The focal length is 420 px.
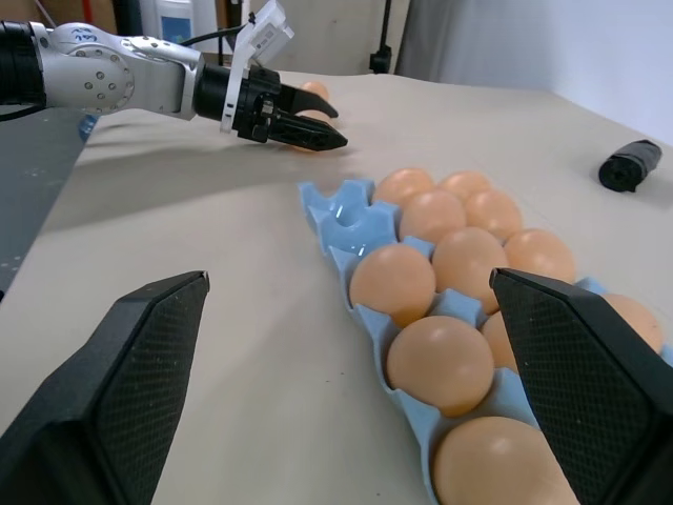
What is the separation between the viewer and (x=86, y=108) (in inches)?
13.34

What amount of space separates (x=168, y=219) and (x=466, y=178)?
233 mm

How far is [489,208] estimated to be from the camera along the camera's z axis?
11.35 inches

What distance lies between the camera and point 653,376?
5.8 centimetres

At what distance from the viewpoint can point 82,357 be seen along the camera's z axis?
0.205 feet

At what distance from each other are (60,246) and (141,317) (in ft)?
0.848

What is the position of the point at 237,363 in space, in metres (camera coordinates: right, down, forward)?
(-0.046, 0.059, 0.211)

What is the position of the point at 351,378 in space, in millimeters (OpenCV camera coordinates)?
(12, 67, 213)

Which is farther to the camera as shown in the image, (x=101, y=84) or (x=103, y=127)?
(x=103, y=127)

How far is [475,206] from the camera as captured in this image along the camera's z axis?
0.294 metres

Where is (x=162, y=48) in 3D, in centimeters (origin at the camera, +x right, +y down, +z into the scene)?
(-14.0, -16.8, 35.0)

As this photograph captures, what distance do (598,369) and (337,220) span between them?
23.9 centimetres

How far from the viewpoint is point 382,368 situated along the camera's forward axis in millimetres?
195

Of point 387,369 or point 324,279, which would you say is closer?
point 387,369

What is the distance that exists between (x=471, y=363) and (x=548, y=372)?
9.9cm

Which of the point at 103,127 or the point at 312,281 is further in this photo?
the point at 103,127

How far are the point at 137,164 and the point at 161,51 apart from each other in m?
0.104

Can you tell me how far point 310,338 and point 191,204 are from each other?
174mm

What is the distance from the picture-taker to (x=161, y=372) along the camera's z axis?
0.240 feet

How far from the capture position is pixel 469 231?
0.785ft

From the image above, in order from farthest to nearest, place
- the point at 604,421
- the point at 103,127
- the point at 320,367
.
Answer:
the point at 103,127
the point at 320,367
the point at 604,421

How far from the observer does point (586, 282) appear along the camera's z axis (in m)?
0.250

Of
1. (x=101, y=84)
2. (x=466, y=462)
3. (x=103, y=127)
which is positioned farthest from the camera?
(x=103, y=127)
